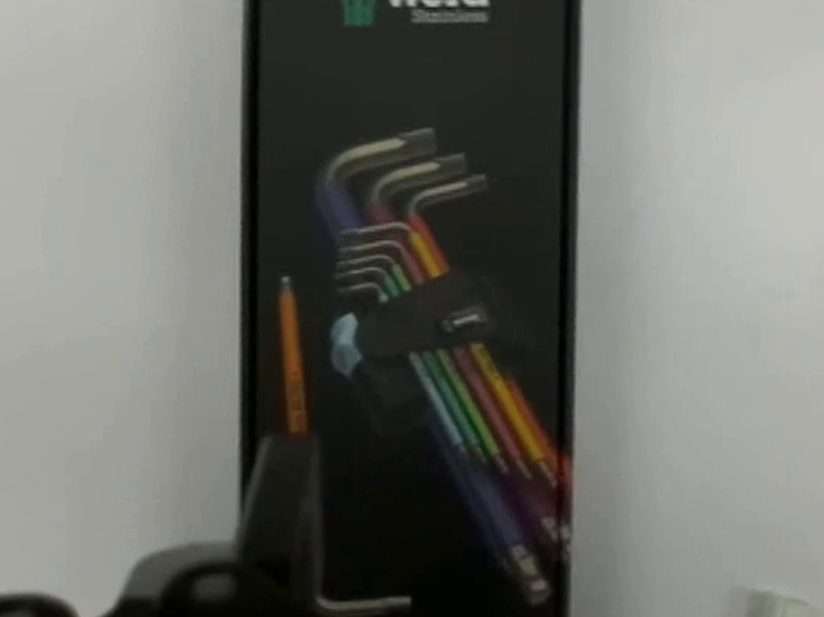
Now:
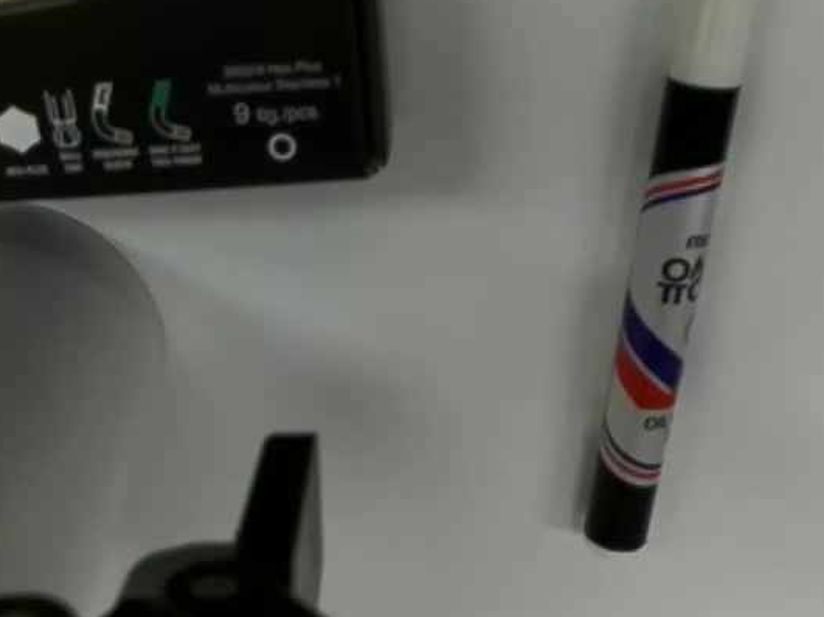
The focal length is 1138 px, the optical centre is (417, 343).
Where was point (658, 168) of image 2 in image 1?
out of view
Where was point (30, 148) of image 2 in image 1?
out of view
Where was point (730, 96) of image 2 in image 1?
out of view
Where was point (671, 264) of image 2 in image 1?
out of view
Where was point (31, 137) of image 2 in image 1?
out of view
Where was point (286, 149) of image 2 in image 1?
out of view
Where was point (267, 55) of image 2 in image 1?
out of view
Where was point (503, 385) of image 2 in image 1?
out of view
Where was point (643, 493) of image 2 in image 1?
out of view
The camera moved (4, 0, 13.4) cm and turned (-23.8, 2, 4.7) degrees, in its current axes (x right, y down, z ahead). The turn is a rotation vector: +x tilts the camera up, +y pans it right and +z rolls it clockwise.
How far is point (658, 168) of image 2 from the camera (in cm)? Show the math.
Match in image 1: out of view, so can't triangulate
Estimated depth ≈ 23.8 cm
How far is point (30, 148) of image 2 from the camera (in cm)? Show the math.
Match in image 1: out of view, so can't triangulate
Estimated depth ≈ 21.5 cm
